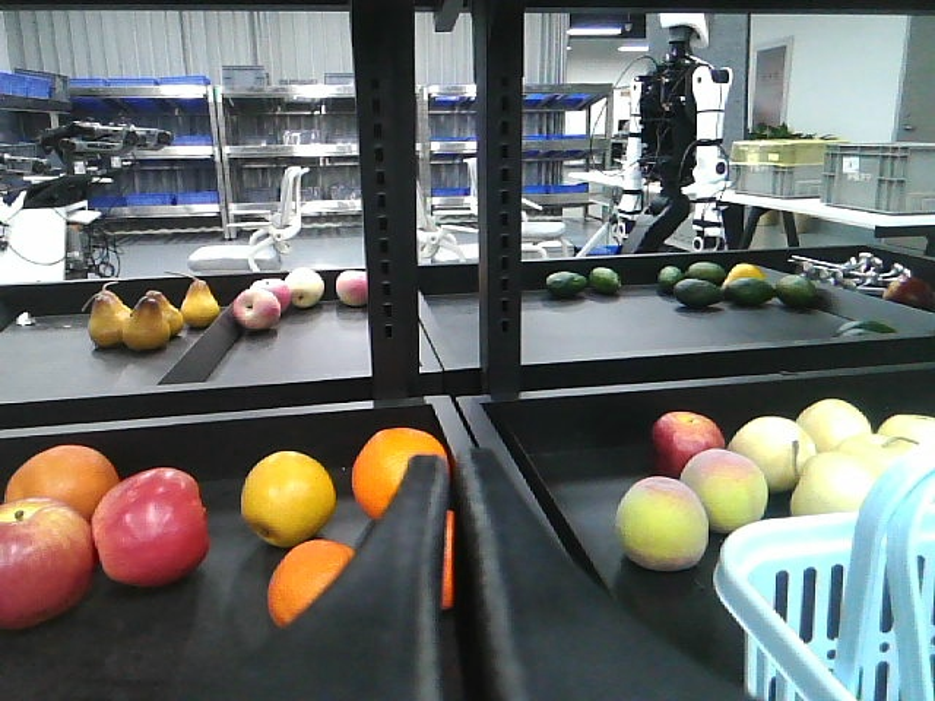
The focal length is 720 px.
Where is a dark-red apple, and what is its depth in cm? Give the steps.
Location: (151, 519)
Opposite edges: (134, 475), (167, 583)
Apparent size = sqrt((167 - 134)**2 + (583 - 475)**2) = 113 px
Real size ~ 9.0 cm
Depth = focal length * real size / apparent size = 720 * 9.0 / 113 = 57.3 cm
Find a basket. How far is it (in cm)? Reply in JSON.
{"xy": [820, 592], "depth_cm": 40.2}
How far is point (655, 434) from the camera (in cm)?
77.3
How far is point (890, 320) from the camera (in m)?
1.31
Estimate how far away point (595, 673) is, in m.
0.06
